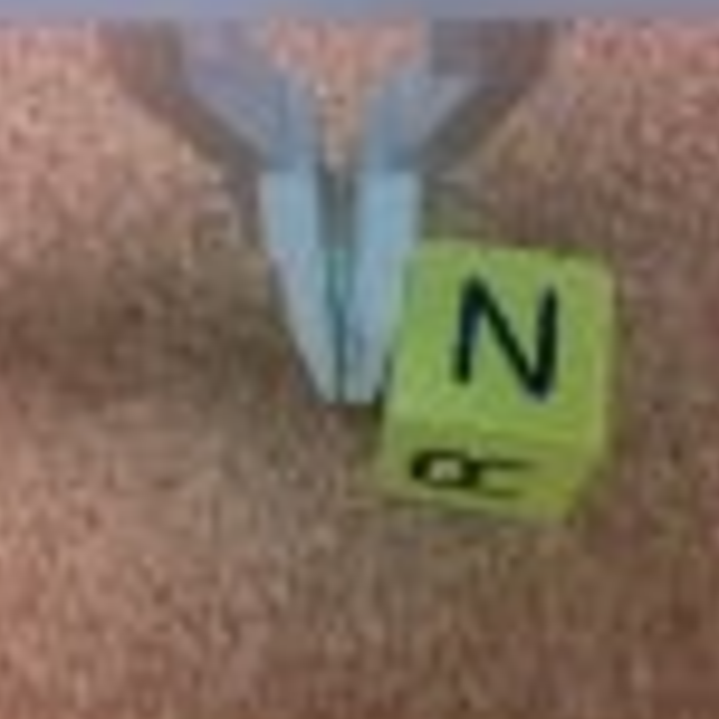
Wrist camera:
Find out if the spot at [244, 570] is farther than 0.07 m from the camera
Return a boolean.
true
How much distance separates the camera from the spot at [340, 512]?
0.179 m
Please report the distance between the lens and the spot at [292, 666].
0.165 m
Which one is more in the foreground, the spot at [177, 263] or the spot at [417, 589]?
the spot at [417, 589]
